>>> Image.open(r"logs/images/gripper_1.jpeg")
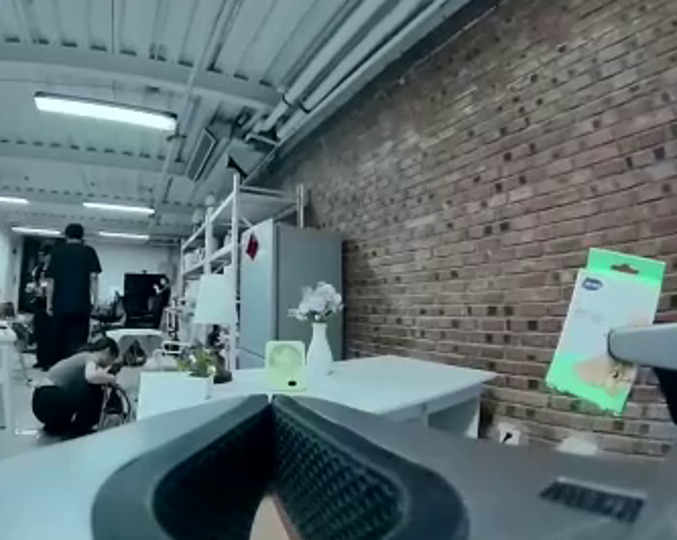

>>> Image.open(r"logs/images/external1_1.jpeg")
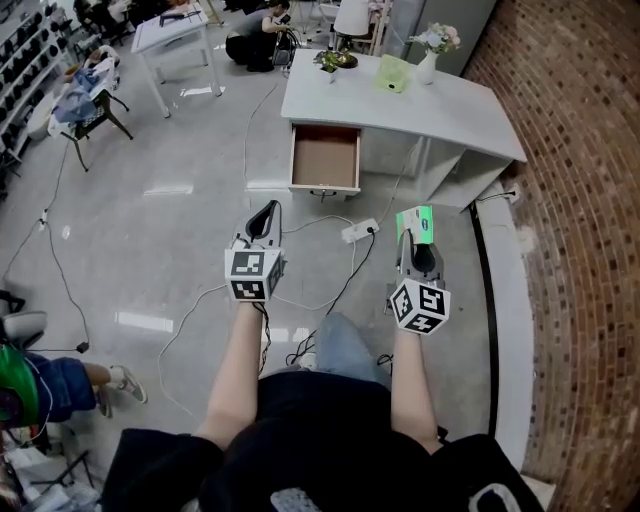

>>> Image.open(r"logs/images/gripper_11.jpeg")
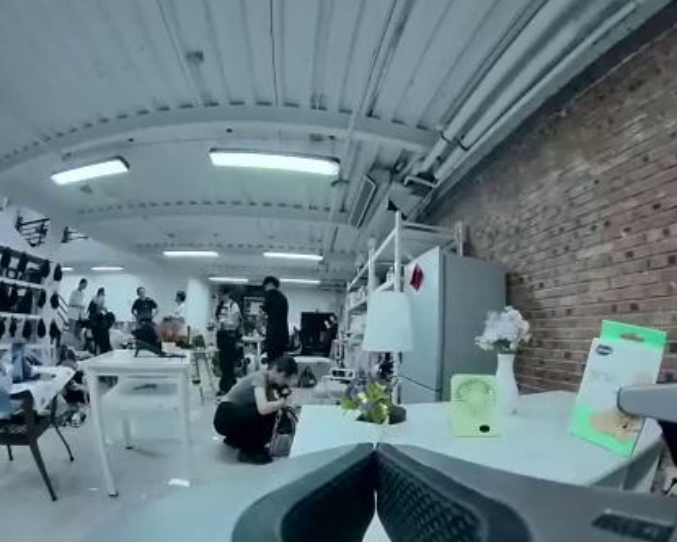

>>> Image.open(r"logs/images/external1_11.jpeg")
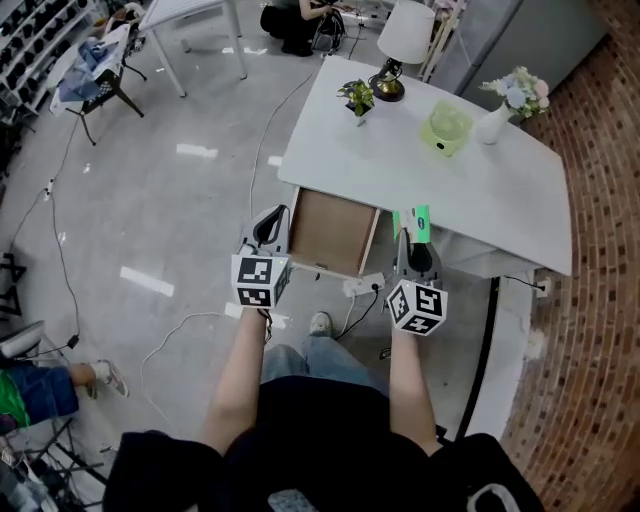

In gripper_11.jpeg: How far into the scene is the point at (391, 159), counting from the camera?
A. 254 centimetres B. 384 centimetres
A
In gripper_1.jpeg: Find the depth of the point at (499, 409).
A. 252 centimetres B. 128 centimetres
B
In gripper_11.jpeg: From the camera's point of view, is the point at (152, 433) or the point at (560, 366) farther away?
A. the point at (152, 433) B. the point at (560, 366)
A
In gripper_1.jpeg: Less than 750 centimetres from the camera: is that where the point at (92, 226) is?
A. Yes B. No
A
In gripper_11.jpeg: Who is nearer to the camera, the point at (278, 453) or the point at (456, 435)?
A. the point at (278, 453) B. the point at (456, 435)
B
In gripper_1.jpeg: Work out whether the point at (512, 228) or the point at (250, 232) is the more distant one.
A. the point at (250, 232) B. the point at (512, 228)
A
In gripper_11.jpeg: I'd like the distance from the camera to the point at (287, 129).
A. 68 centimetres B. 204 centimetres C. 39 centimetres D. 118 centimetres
B
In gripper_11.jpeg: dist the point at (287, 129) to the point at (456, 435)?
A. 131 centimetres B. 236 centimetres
B
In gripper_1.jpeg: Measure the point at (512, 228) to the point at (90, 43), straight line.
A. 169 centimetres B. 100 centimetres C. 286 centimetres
C
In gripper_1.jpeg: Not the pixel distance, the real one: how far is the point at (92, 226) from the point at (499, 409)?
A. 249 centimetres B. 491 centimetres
B
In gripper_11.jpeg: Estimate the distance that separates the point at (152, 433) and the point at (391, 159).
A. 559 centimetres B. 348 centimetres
B
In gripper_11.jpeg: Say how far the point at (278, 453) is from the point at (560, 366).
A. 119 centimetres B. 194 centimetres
B
